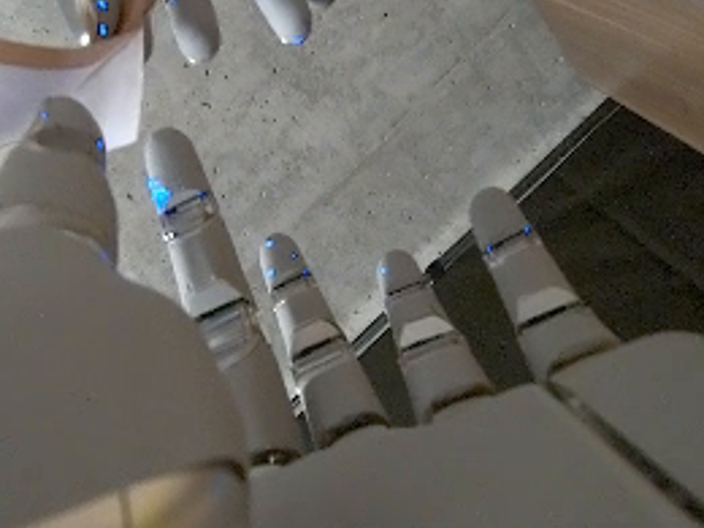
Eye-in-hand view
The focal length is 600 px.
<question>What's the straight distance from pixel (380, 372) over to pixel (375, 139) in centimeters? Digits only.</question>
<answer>33.6</answer>
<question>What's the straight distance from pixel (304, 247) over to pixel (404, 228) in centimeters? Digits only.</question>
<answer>16.7</answer>
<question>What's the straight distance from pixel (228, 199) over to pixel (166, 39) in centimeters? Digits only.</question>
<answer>23.3</answer>
